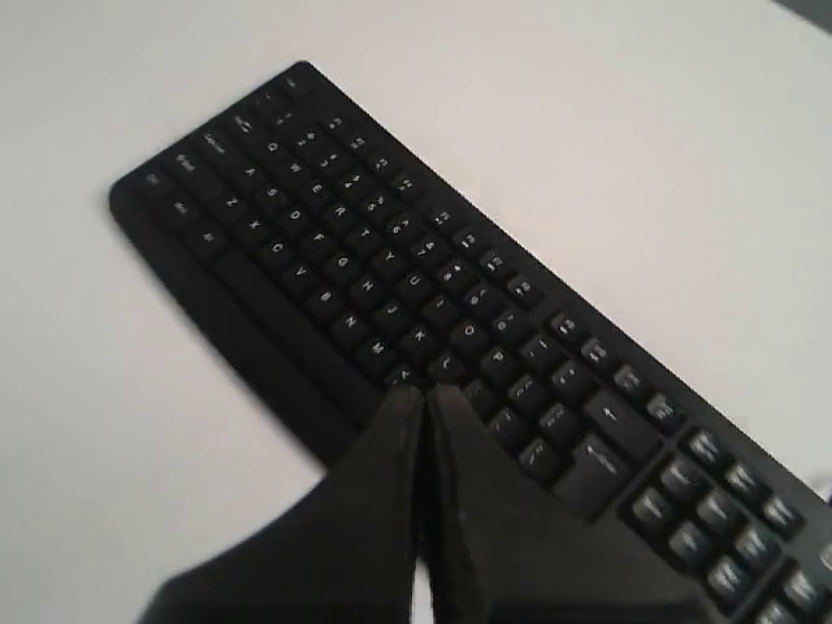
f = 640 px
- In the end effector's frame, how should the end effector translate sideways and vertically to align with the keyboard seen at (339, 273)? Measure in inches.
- Move the gripper 1.4 inches left and 1.2 inches down.
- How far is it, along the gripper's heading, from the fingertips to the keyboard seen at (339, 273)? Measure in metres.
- Looks like 0.198 metres.
